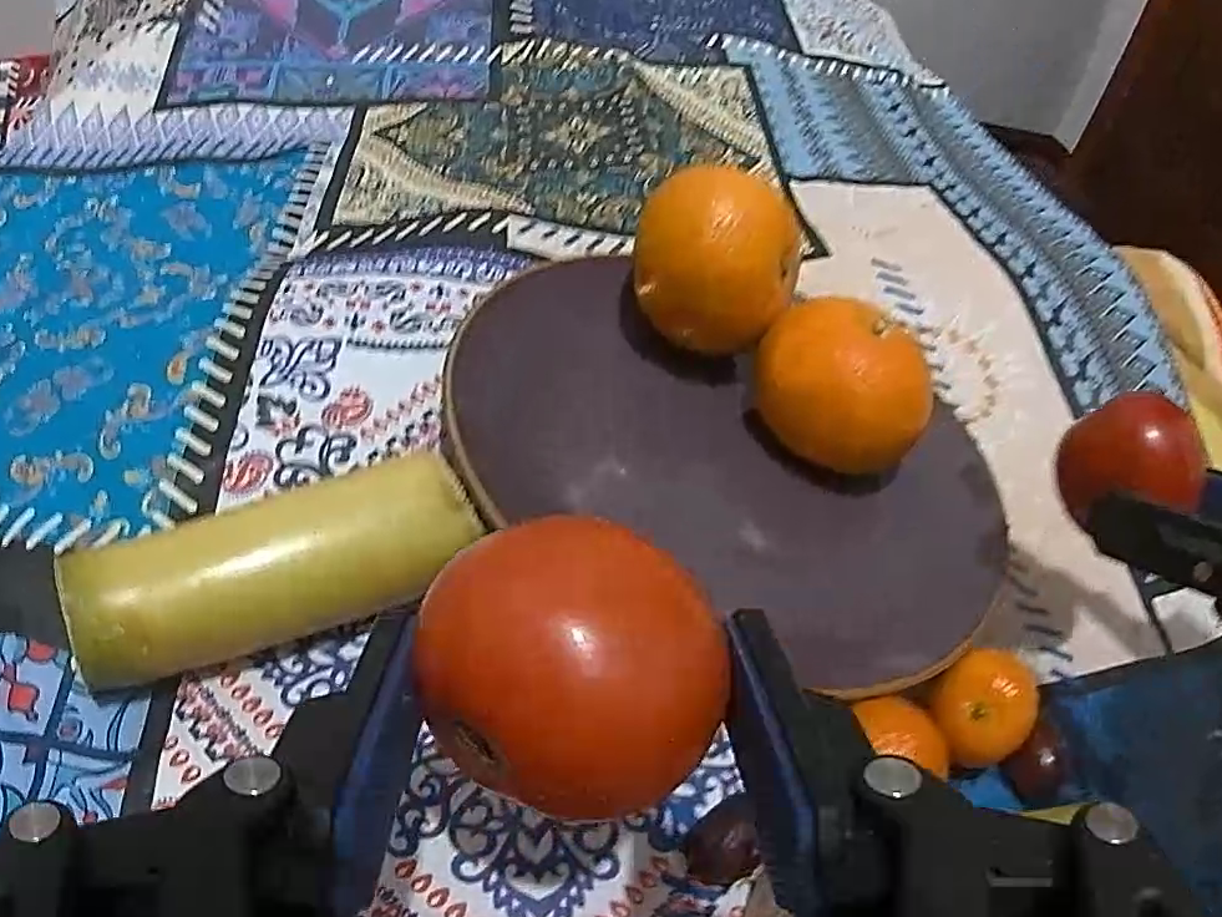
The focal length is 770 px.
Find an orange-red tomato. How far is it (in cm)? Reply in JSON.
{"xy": [567, 665], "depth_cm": 9.2}
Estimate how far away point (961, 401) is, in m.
0.295
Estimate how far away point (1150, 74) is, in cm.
150.0
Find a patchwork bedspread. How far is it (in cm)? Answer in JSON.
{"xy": [76, 328], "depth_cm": 24.2}
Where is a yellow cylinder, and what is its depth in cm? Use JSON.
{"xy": [268, 571], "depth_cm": 16.9}
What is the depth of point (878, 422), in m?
0.229
